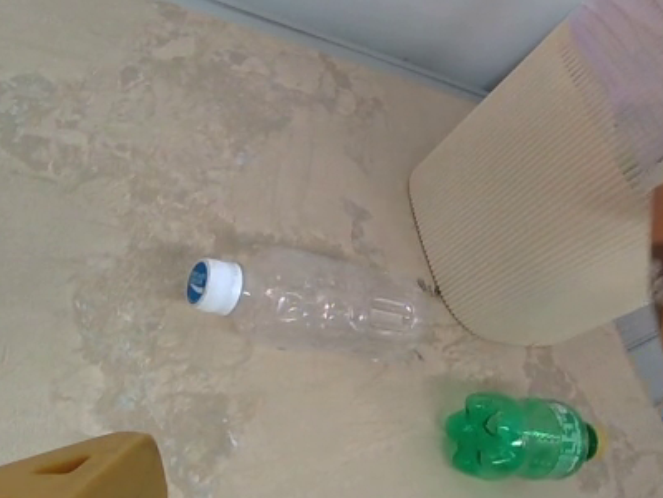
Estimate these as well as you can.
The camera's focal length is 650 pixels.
**Question:** Making a two-panel strip of the green bottle near 534,439 and the white cap near 214,284 arranged as they are in the photo, which panel goes on the left, the white cap near 214,284 or the green bottle near 534,439?
**Answer:** The white cap

**Question:** If you tore the picture into two strips with a vertical tear separating the green bottle near 534,439 from the white cap near 214,284, which strip would the green bottle near 534,439 be on, the left or right strip?
**Answer:** Right

**Question:** With a gradient filter shading the upper part of the frame, which of the green bottle near 534,439 or the white cap near 214,284 receives heavier shading?
**Answer:** The white cap

